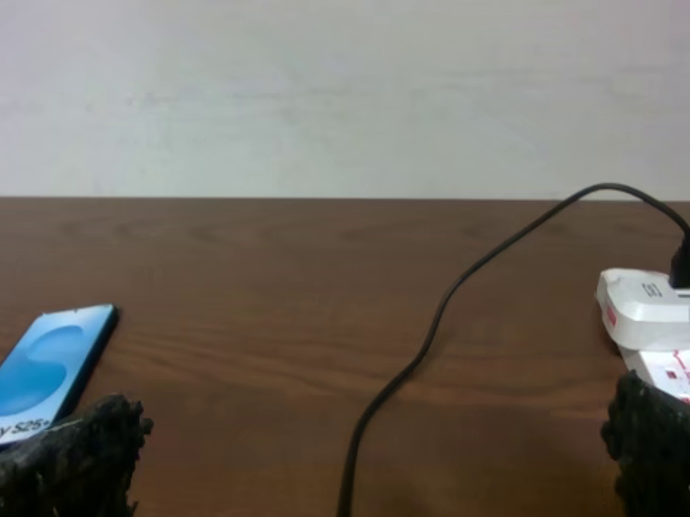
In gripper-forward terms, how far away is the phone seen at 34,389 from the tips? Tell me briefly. 19.8 centimetres or so.
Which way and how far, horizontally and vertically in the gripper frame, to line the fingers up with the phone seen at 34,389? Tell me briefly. It's 24.0 centimetres left and 15.9 centimetres down.
